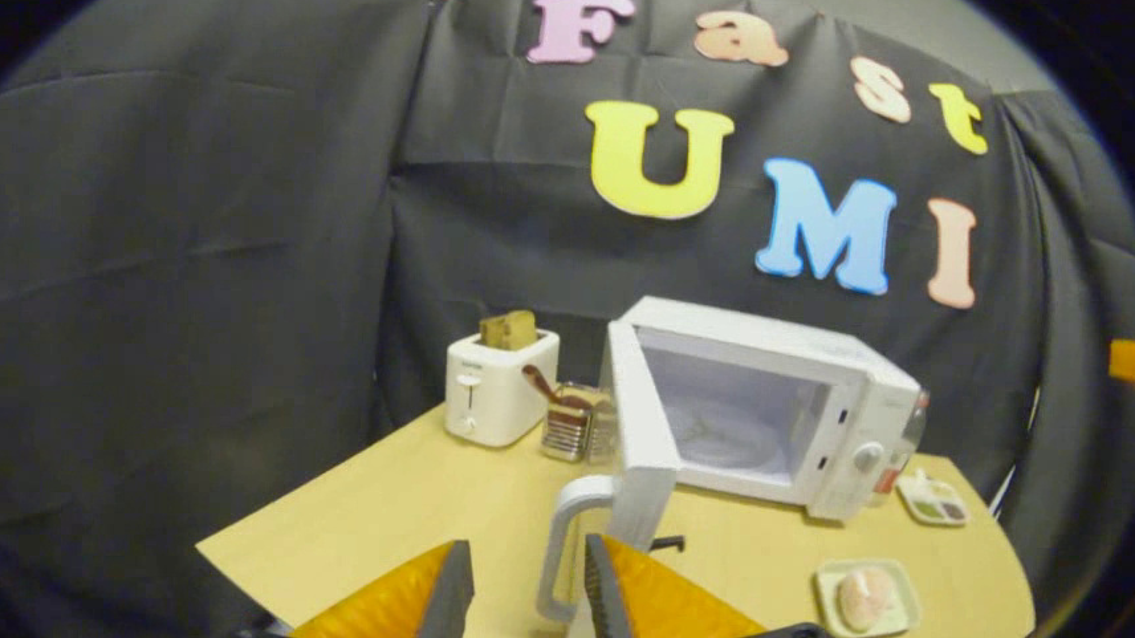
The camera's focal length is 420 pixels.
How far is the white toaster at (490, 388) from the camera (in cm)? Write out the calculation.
True size ~ 14.8 cm
Opposite edges: (446, 388), (536, 388)
Size in the image = 536 - 446 = 90 px
Distance = focal length * true size / size in the image = 420 * 14.8 / 90 = 69.1 cm
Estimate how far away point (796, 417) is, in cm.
61.2
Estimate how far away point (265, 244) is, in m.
0.70
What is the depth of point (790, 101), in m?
0.73
